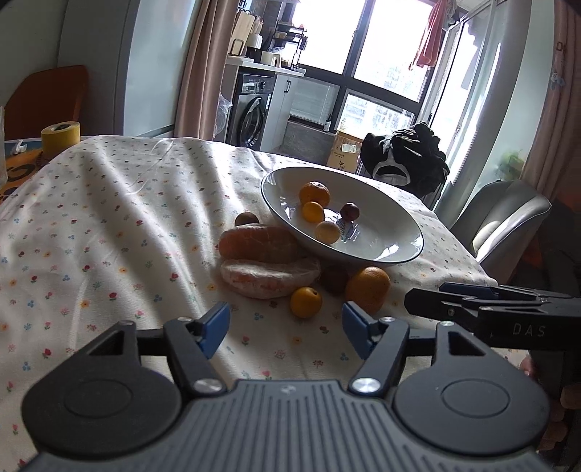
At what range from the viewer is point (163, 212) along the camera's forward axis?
278 mm

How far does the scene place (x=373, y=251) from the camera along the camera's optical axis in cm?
31.0

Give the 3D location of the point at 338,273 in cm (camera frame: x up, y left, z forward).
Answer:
(-2.8, -4.8, 24.2)

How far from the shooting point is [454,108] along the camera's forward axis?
59.92 inches

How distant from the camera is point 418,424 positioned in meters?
0.042

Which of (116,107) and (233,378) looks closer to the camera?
(233,378)

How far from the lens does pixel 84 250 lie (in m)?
0.199

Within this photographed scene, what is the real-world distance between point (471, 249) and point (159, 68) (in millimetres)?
1514

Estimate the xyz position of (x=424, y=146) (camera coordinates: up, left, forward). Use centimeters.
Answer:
(44.2, -63.5, 107.3)

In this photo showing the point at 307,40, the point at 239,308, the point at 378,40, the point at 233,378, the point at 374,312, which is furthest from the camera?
the point at 307,40

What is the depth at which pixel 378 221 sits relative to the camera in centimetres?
36.0

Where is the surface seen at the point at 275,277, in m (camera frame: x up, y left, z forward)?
(-0.027, 0.009, 0.209)

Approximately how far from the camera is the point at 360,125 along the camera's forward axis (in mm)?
2594

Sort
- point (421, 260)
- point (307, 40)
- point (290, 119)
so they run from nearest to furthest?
point (421, 260) → point (307, 40) → point (290, 119)

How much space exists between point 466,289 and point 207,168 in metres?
0.355

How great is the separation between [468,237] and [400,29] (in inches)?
86.95

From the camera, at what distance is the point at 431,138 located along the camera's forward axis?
1075 mm

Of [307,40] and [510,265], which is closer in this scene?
[510,265]

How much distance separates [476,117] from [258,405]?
4.906ft

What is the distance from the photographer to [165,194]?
1.007ft

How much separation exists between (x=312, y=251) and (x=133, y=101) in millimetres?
921

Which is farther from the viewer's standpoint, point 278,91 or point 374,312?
point 278,91

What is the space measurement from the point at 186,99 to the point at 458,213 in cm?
140.8
